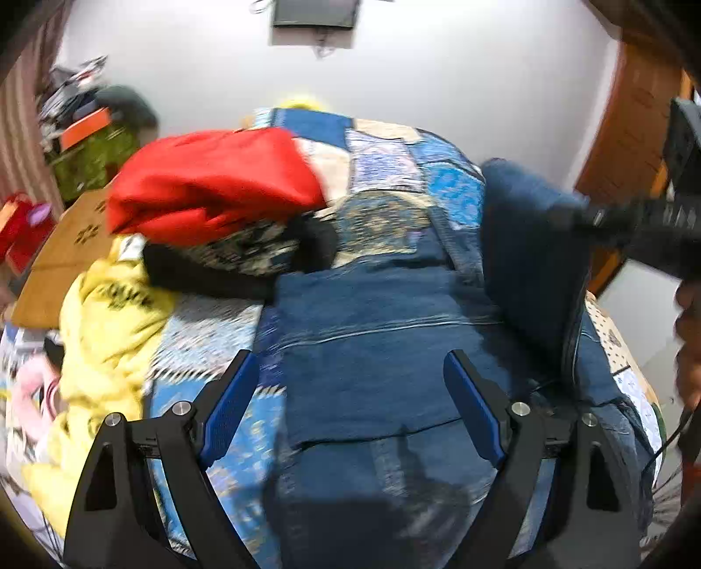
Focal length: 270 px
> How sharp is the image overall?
It is somewhat soft, with the dark device at the right edge looking blurry.
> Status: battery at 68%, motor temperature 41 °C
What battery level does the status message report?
68%
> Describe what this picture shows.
A gripper with two dark, blue-padded fingers reaches toward a bed covered with denim clothing, a red item and a yellow garment, while another dark mechanical device and part of a hand appear at the right.
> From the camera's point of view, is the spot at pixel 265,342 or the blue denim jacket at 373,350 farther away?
the spot at pixel 265,342
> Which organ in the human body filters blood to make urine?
The kidney
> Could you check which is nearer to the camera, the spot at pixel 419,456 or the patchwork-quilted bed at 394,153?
the spot at pixel 419,456
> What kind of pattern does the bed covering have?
Patchwork
